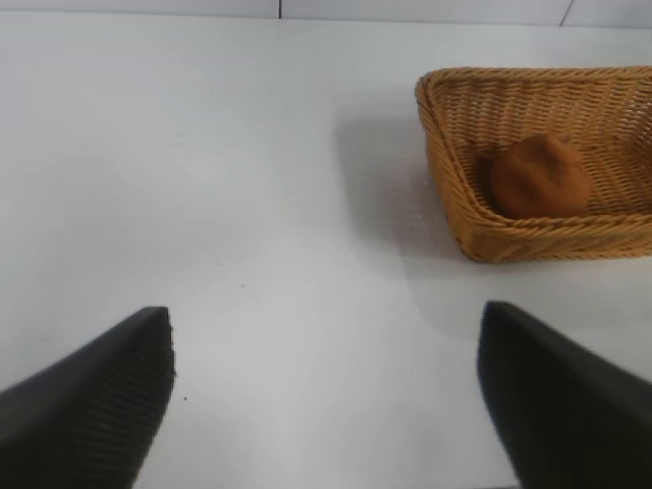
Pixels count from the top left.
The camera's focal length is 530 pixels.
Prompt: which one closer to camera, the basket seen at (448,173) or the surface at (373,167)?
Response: the basket seen at (448,173)

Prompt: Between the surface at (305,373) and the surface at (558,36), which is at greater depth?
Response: the surface at (558,36)

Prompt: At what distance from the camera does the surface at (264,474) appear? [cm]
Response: 33.6 centimeters

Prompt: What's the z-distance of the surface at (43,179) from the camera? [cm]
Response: 46.0 centimeters

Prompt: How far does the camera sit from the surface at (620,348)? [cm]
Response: 41.8 centimeters

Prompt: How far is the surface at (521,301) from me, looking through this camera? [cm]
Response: 43.3 centimeters

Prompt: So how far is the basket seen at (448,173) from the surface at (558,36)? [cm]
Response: 41.8 centimeters

